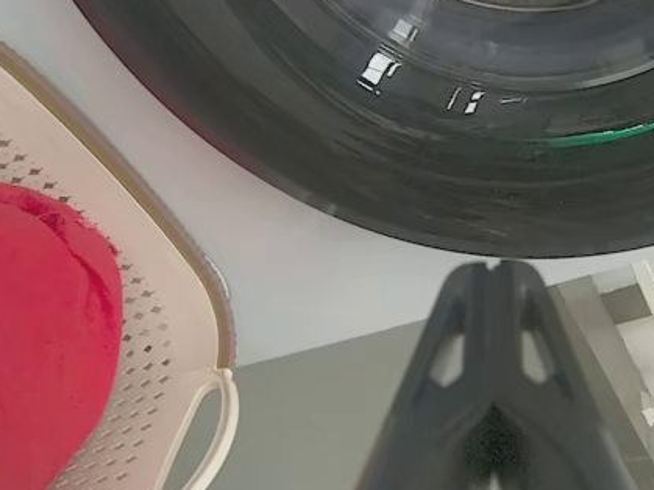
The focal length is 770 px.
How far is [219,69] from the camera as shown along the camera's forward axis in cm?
44.6

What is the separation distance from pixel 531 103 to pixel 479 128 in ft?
0.111

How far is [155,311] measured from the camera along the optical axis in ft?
2.011

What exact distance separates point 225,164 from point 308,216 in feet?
0.220

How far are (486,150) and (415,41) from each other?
0.082 meters

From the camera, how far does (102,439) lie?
585 mm

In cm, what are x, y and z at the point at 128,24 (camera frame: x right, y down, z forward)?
(-10.6, -12.0, 44.0)

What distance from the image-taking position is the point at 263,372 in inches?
33.89

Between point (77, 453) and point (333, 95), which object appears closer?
point (333, 95)

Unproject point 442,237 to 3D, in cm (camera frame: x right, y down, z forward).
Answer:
(7.3, -0.3, 48.1)

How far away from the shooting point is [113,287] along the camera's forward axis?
0.544 m

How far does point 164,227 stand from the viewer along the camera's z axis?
1.906 ft

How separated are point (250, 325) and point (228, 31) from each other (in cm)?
28.8

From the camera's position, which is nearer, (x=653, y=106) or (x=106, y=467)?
(x=653, y=106)

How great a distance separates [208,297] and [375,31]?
0.800 ft

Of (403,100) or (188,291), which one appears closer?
(403,100)

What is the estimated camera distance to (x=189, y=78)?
45.3 centimetres

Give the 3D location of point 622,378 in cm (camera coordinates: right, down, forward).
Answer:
(73.3, 34.2, 182.1)

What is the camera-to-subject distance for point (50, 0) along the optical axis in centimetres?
49.1

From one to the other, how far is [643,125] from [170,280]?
1.184 feet

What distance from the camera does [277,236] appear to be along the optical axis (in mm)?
581
